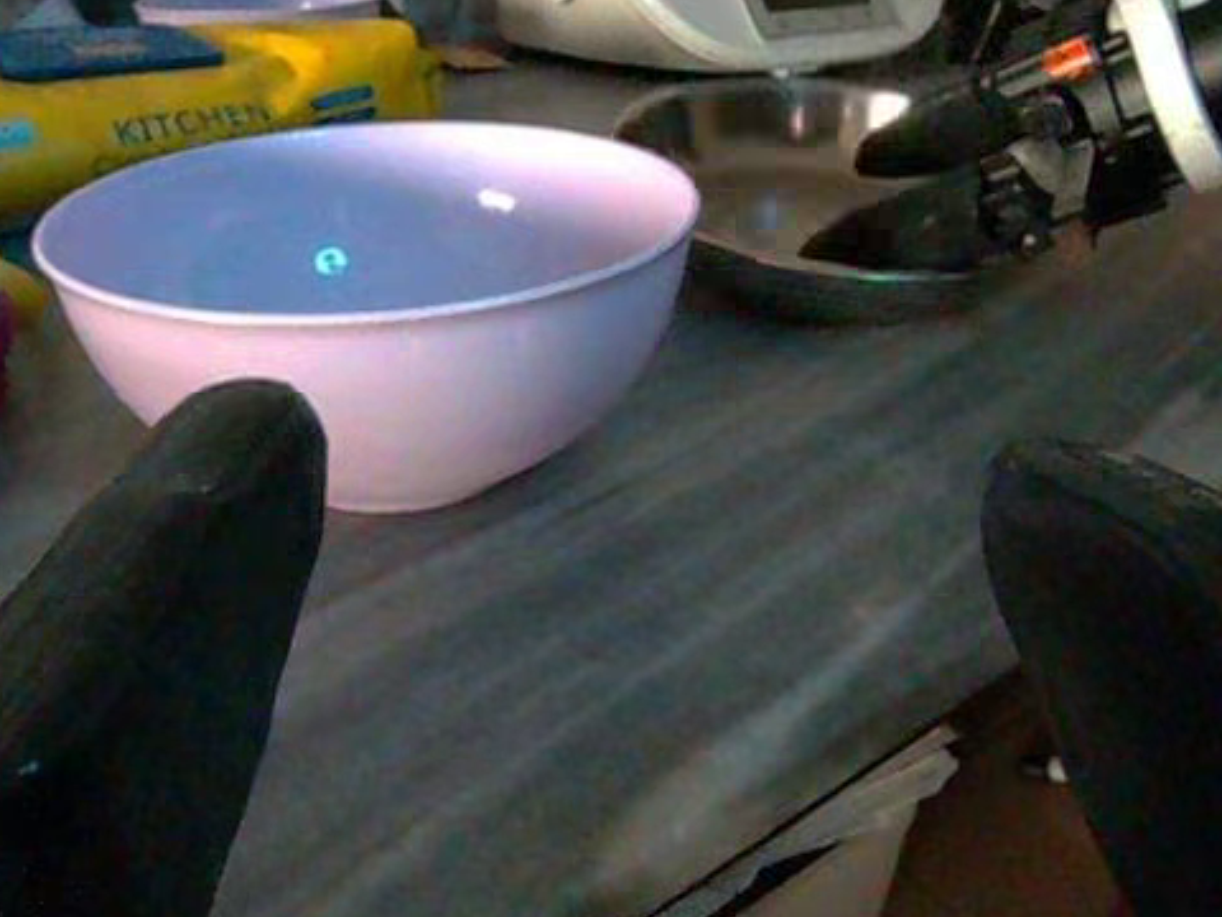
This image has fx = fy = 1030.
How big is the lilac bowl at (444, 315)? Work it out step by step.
Actual size ≈ 11.7 cm
Edges: (76, 332), (673, 306)
Size in the image = √((673 − 76)² + (332 − 306)²) = 598 px
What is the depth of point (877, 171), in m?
0.350
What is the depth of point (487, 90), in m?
0.641
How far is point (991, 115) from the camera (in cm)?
29.8
